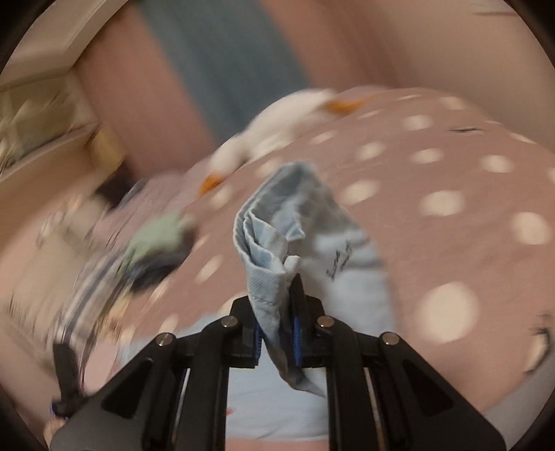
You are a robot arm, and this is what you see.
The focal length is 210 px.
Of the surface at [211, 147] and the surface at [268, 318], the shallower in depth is the surface at [268, 318].
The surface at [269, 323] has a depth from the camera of eight centimetres.
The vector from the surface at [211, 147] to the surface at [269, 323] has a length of one hundred fifty-seven centimetres.
